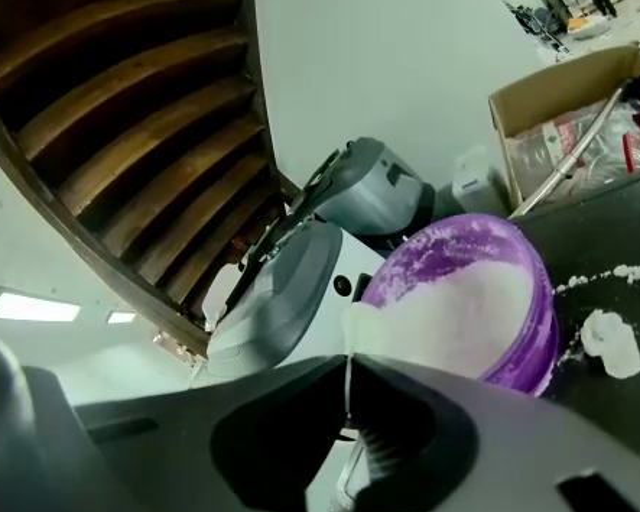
(1) Checking: how far is the point at 283,151 from my camera right now, in mm?
Solution: 1503 millimetres.
(2) From the camera, how far is the point at 181,258, in mm?
Solution: 1283 millimetres.
(3) Is the point at 220,139 further away from the camera than the point at 320,289? Yes or no?
Solution: Yes.
